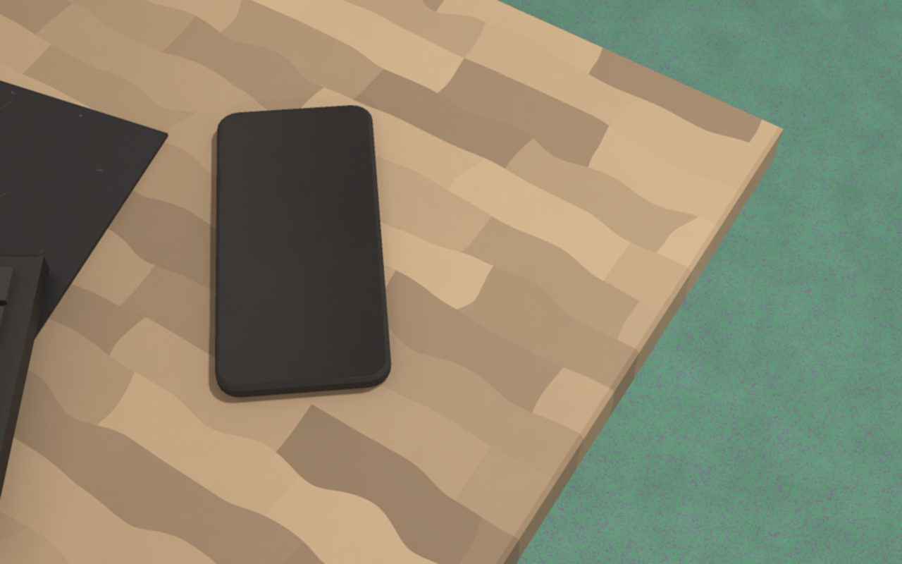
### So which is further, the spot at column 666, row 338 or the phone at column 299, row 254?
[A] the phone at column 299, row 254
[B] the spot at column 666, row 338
B

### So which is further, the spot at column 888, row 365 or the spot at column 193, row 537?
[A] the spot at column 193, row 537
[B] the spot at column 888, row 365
B

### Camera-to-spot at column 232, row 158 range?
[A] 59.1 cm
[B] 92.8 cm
A

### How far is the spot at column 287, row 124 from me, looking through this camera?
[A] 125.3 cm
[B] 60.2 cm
B

